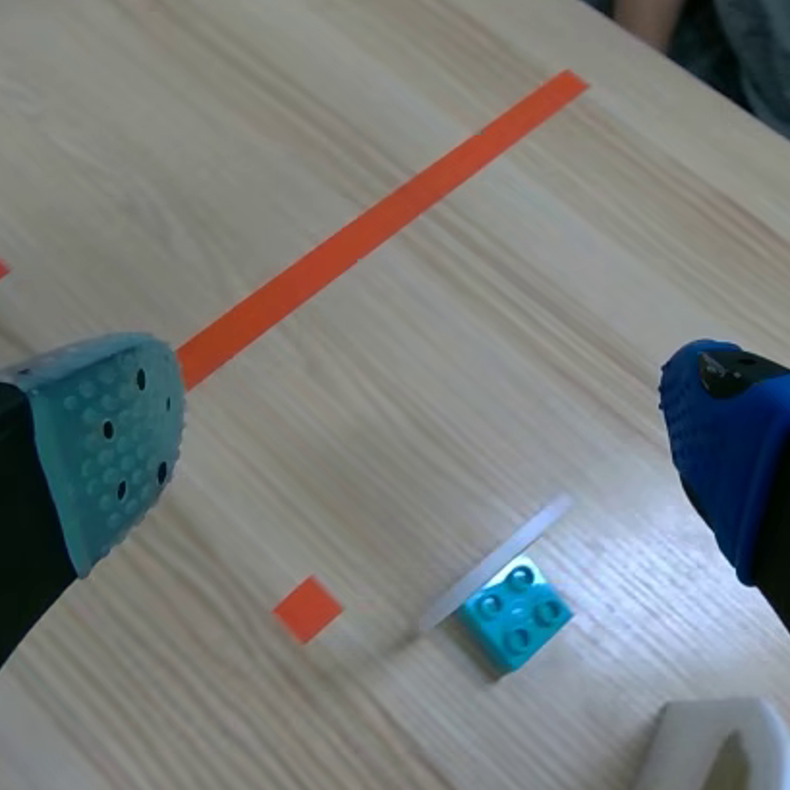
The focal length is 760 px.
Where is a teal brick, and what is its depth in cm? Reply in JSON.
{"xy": [516, 611], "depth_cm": 28.7}
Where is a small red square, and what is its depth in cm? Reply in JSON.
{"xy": [308, 611], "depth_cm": 29.6}
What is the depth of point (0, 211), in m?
0.358
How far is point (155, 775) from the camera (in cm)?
26.1
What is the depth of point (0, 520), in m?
0.088
